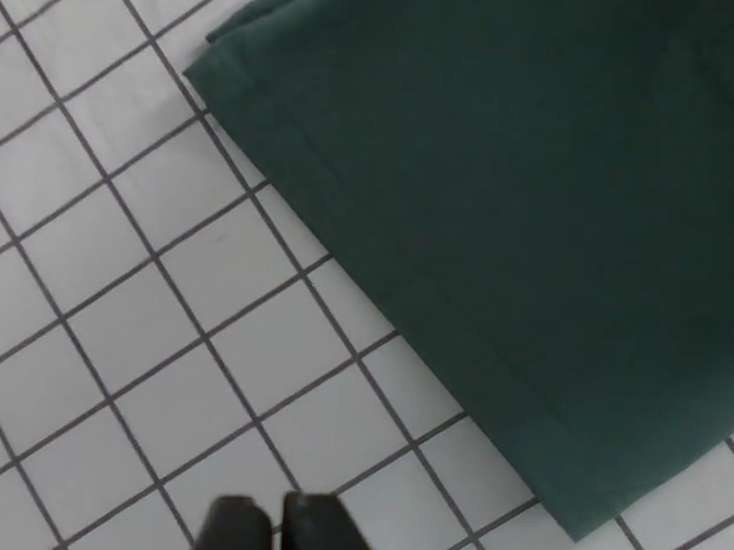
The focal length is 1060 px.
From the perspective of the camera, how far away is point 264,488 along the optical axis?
0.411 metres

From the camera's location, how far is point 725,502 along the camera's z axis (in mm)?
392

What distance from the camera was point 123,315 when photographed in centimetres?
42.8

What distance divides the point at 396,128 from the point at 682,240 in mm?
112

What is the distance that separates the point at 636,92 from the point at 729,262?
7.0 centimetres

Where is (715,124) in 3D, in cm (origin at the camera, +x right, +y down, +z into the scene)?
(12.0, -5.2, 39.0)

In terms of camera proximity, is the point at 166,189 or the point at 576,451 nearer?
the point at 576,451

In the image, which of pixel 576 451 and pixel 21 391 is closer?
pixel 576 451

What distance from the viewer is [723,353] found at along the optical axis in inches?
14.46

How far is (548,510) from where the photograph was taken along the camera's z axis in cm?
38.2

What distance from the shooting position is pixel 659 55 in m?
0.398

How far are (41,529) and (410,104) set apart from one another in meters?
0.225

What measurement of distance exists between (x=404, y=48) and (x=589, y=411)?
153mm

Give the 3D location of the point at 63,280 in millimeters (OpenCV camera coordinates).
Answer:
(-126, 2, 433)

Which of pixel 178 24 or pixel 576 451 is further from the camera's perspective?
pixel 178 24

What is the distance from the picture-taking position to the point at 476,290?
1.338 ft

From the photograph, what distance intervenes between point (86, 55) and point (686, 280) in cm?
25.5

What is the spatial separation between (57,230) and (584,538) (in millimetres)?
241

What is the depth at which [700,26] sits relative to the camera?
1.297 ft

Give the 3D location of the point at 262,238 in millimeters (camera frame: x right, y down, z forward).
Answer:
(-42, -15, 424)

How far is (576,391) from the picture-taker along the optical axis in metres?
0.384
